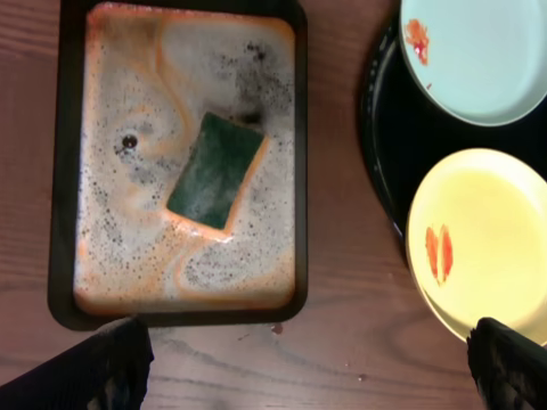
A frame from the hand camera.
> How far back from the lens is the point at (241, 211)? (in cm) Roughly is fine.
32 centimetres
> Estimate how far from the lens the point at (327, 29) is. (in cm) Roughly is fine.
35 centimetres
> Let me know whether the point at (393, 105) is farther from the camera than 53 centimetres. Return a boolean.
false
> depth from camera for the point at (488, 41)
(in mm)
346 millimetres
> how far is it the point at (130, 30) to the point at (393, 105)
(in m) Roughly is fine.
0.24 metres
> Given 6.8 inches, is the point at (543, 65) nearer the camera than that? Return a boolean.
false
